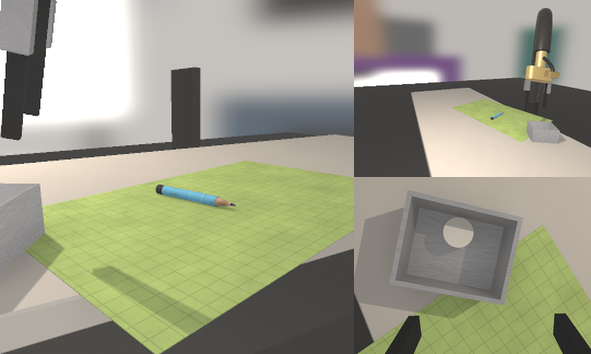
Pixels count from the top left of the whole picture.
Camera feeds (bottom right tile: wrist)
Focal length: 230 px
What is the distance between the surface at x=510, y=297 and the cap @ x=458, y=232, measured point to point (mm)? 96 mm.
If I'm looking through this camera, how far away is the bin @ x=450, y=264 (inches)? 9.7 in.
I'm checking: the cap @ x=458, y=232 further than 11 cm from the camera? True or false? True.
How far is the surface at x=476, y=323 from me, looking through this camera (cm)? 25.7 cm.
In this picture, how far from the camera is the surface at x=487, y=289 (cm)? 25.0 cm.
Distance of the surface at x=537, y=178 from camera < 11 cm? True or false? False.
